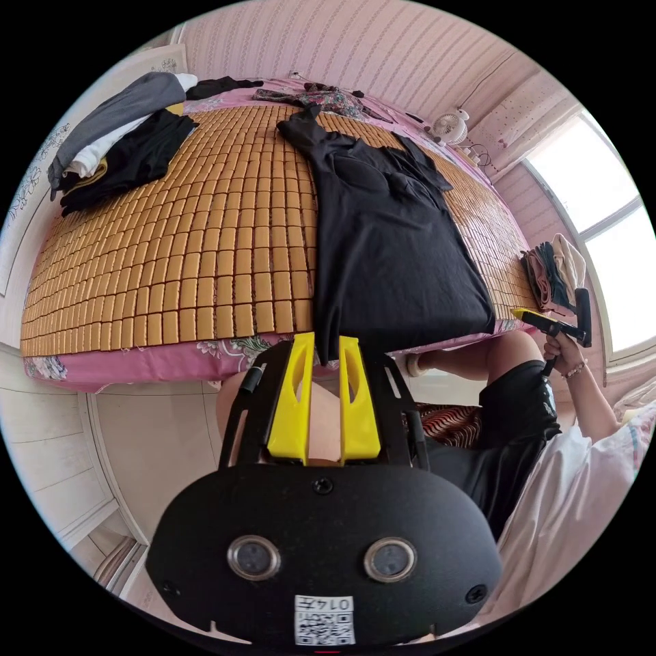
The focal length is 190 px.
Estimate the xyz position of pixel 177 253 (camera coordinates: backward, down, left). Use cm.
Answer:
(-22.6, -12.6, 23.6)

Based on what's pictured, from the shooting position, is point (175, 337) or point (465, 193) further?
point (465, 193)

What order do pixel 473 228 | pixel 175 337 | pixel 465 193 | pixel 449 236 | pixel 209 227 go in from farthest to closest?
pixel 465 193 > pixel 473 228 > pixel 449 236 > pixel 209 227 > pixel 175 337

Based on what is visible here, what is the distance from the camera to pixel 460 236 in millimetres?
428

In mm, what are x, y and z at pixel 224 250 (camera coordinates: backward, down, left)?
(-252, -128, 161)

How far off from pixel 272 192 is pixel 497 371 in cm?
75.1

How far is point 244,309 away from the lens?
242 millimetres

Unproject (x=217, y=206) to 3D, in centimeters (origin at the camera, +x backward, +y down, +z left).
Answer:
(-25.9, -22.4, 19.7)

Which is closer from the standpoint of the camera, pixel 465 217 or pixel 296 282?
pixel 296 282

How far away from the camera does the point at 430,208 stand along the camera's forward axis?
0.403 metres

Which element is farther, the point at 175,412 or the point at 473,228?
the point at 175,412

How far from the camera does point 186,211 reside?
240 millimetres

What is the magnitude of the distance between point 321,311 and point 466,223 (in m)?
0.630

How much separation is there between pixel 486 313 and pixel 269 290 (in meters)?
0.504

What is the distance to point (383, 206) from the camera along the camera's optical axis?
1.170ft

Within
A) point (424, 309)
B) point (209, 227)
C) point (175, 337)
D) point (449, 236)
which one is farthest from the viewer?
point (449, 236)

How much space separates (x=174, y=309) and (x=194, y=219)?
166mm

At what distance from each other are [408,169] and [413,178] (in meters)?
0.053

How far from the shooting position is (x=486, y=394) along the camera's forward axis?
0.416 meters

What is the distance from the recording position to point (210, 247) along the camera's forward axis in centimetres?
24.4

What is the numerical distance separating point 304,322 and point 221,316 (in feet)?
0.372

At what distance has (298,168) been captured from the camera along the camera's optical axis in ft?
1.074

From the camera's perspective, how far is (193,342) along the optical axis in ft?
0.725
